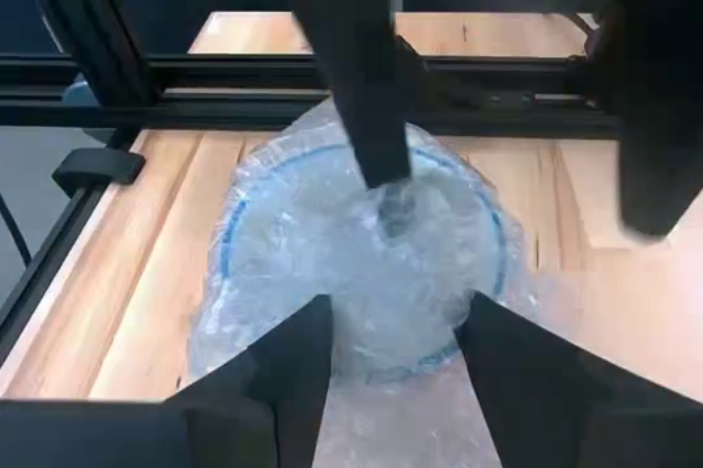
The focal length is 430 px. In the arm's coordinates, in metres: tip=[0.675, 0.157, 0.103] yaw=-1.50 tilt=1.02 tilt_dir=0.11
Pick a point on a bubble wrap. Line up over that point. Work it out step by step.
Bubble wrap: pixel (359, 283)
Where the gripper would land: (398, 309)
Error right in the image ≈ -0.010 m
Error up in the image ≈ 0.004 m
Image right, in the arm's axes = (cos(yaw), sin(yaw)) = (cos(-1.50), sin(-1.50)) = (0.071, -0.997)
Image up, in the arm's axes = (-sin(yaw), cos(yaw)) = (0.997, 0.071)
Move = error right × image right + error up × image up = -0.010 × (0.071, -0.997) + 0.004 × (0.997, 0.071) = (0.003, 0.010) m
New position = tip + move = (0.675, 0.157) + (0.003, 0.010) = (0.678, 0.167) m
Length of the move = √(0.003² + 0.010²) = 0.010 m
Lined up before moving (within 0.02 m)? 0.010 < 0.02, so yes
